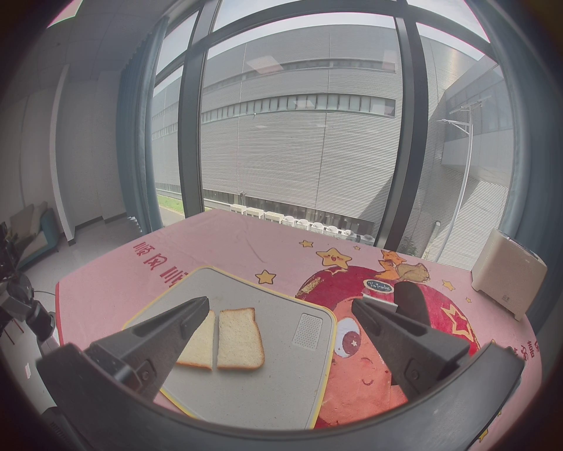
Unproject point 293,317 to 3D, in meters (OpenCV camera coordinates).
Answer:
(0.016, 0.127, 0.193)

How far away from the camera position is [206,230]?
413 millimetres

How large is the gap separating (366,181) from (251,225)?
61.3 cm

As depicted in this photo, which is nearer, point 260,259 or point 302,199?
point 260,259

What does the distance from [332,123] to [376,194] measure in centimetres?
42.6

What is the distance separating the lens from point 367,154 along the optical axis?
2.128 ft

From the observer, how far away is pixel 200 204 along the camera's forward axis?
4.176ft

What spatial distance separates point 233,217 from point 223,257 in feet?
0.756

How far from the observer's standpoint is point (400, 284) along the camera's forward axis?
19.9 cm

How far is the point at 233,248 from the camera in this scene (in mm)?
345

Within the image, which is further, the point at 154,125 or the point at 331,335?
the point at 154,125

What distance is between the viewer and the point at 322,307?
20.9cm

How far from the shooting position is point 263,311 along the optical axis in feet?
0.651

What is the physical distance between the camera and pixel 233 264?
11.46 inches

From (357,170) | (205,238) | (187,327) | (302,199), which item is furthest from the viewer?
(302,199)

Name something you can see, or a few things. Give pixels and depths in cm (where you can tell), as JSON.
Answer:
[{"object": "board", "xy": [276, 376]}, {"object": "toaster", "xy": [507, 273]}, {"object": "black-handled knife", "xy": [411, 299], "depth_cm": 15.7}, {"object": "bread", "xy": [239, 337], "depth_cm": 14.9}]

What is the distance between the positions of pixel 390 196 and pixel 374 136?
30.5 cm

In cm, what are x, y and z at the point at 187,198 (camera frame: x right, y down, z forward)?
(-78.3, -22.8, 114.3)
